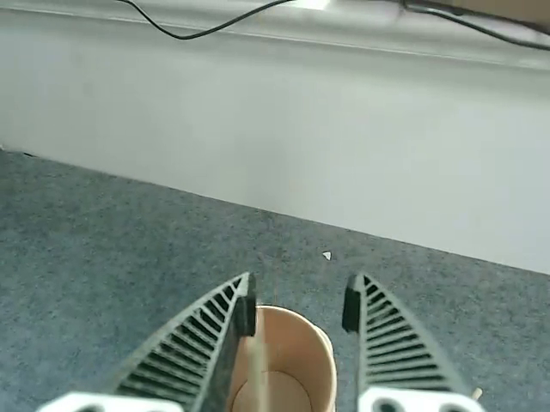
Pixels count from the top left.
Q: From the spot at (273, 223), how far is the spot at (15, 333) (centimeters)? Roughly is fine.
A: 31 centimeters
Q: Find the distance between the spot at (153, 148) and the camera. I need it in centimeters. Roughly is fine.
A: 51 centimeters
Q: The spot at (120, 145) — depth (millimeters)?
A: 532 millimeters
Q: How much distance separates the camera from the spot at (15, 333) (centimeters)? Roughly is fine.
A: 41 centimeters
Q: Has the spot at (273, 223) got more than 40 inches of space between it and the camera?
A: No
